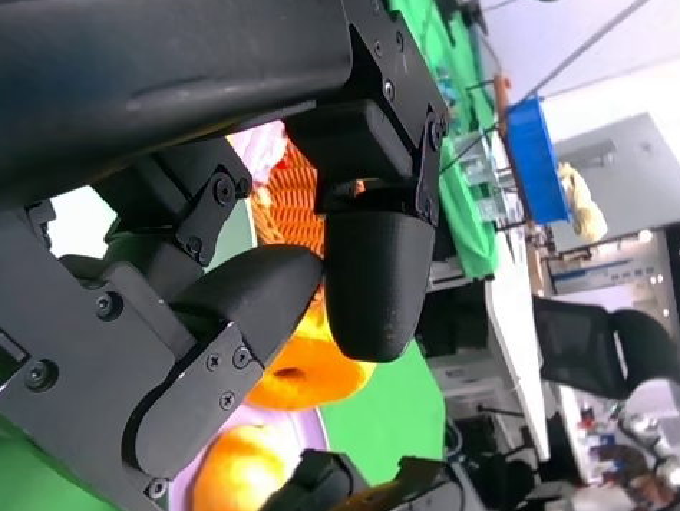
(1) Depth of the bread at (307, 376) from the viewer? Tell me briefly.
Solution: Roughly 42.0 cm.
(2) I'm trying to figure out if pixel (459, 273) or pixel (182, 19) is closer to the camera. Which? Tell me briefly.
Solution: It looks like pixel (182, 19) is nearer.
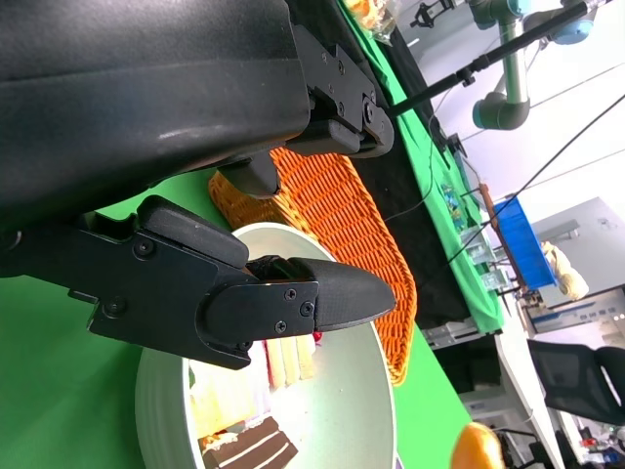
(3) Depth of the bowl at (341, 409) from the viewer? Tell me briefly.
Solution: Roughly 30.8 cm.
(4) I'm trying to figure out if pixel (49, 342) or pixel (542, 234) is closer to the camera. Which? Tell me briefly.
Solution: It looks like pixel (49, 342) is nearer.
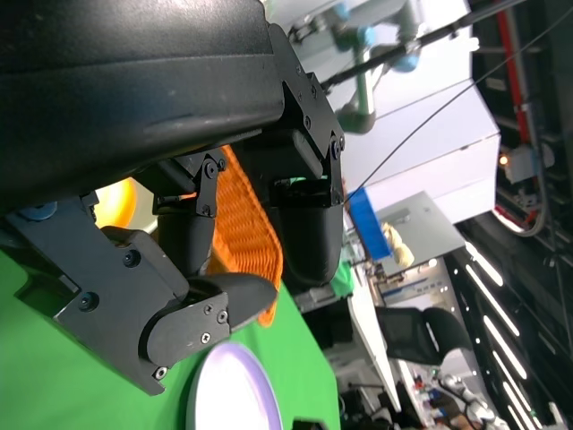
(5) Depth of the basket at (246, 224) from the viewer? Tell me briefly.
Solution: Roughly 54.4 cm.
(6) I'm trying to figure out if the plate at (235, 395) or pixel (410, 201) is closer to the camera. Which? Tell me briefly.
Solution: It looks like the plate at (235, 395) is nearer.
